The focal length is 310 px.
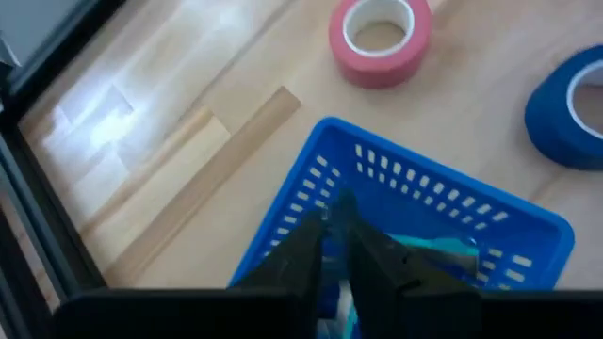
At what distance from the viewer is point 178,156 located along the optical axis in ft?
0.883

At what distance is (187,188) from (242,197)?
5.2cm

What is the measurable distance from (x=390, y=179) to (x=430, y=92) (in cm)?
8.2

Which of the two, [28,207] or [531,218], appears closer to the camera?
[531,218]

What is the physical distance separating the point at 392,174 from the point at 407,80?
8.8 centimetres

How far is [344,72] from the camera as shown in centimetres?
23.4

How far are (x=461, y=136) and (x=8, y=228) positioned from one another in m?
0.414

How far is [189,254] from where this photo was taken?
25.0 cm

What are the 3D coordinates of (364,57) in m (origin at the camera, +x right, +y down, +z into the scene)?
(0.042, -0.081, 0.214)

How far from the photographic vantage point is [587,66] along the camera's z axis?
0.167 meters

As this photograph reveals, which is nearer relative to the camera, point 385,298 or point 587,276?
point 385,298

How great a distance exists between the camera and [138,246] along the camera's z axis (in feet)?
0.861

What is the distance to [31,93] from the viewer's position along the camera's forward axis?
312 millimetres

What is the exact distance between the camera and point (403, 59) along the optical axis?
0.206 metres

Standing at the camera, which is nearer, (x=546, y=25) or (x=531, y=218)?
(x=531, y=218)

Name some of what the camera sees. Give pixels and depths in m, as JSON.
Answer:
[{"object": "blue basket", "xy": [425, 203], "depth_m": 0.199}]

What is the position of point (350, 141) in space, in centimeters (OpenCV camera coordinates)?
(2.6, -1.8, 17.7)

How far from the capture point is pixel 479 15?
0.228 metres
